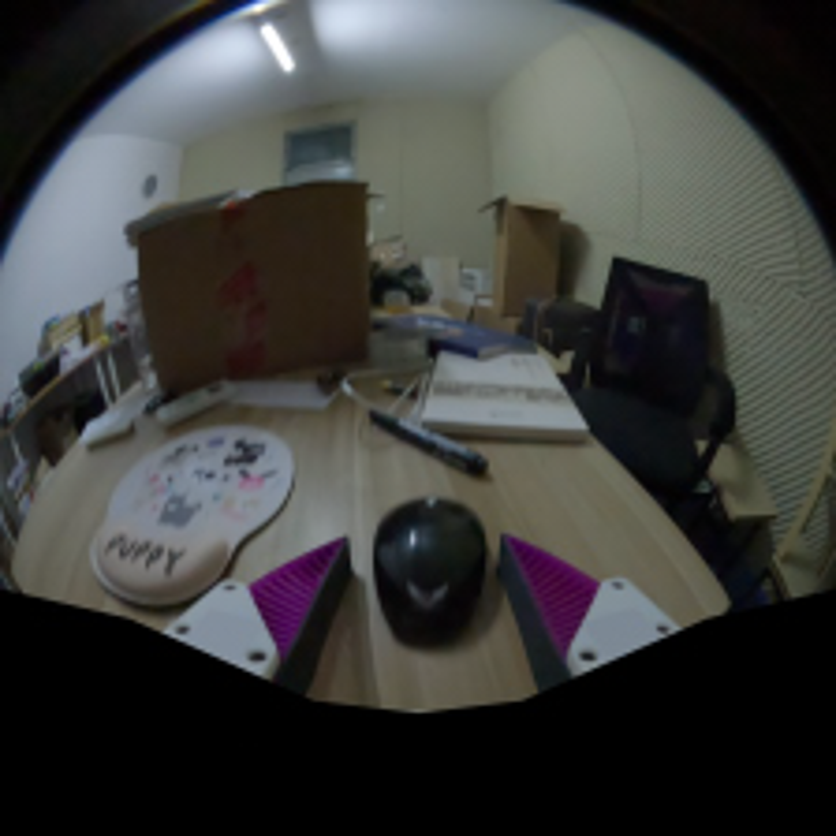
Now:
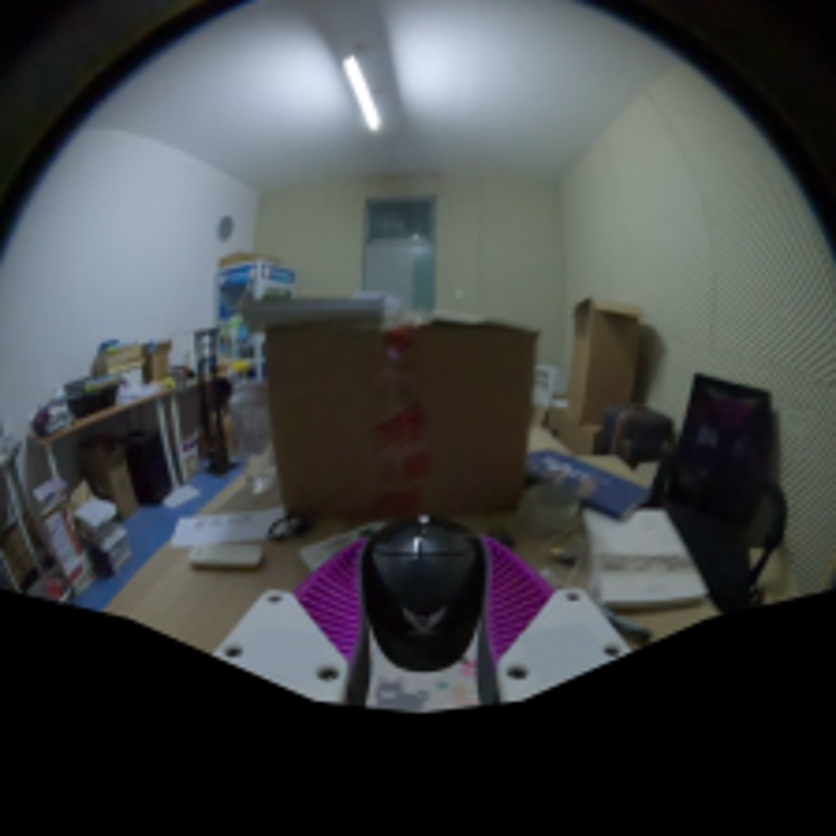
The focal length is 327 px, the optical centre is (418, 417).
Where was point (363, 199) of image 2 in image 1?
[283, 132]
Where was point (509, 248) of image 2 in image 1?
[431, 161]
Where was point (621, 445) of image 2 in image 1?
[542, 334]
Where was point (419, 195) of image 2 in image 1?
[339, 122]
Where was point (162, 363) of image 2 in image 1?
[97, 324]
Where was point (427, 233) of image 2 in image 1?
[348, 154]
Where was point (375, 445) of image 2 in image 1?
[219, 307]
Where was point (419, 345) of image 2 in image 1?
[250, 211]
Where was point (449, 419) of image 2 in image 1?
[281, 270]
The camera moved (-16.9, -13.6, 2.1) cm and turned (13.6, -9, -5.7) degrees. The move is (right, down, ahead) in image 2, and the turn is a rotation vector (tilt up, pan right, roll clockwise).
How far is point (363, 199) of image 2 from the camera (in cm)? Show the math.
Match in image 1: (283, 132)
Lens distortion: too large to triangulate
Estimated depth ≈ 336.9 cm
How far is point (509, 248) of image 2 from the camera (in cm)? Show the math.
Match in image 1: (431, 161)
Lens distortion: too large to triangulate
Estimated depth ≈ 339.9 cm
